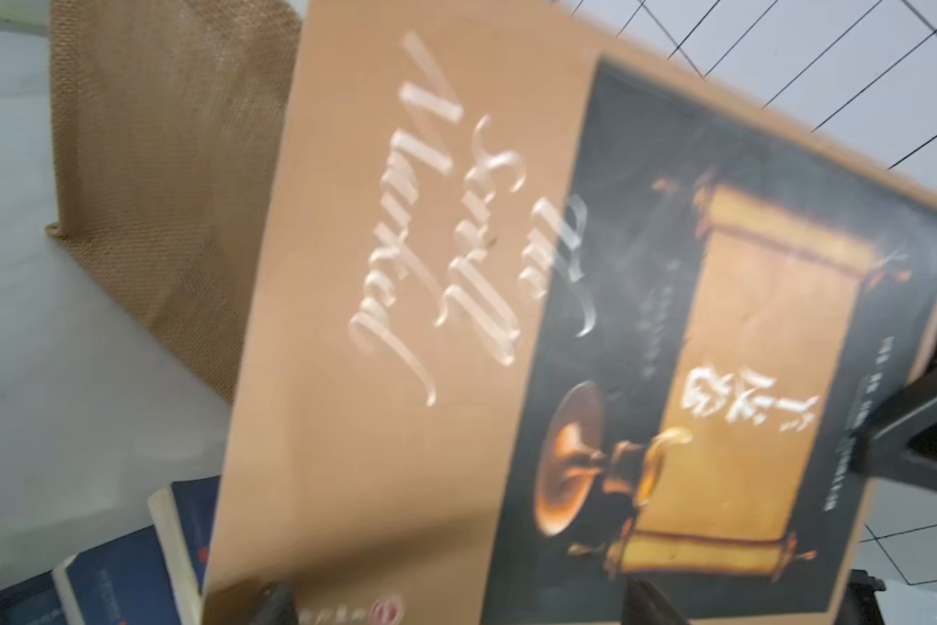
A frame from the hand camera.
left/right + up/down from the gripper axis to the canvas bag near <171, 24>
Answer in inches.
To center the canvas bag near <171, 24> on the tool axis, the gripper moves 4.3 in left and 4.2 in up.
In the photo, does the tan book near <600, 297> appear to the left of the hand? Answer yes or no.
no
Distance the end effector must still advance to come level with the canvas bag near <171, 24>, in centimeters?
Projected onto the approach axis, the distance from the fingertips to the canvas bag near <171, 24> comes to 15.4 cm.
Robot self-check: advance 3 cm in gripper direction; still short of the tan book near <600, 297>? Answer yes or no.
yes
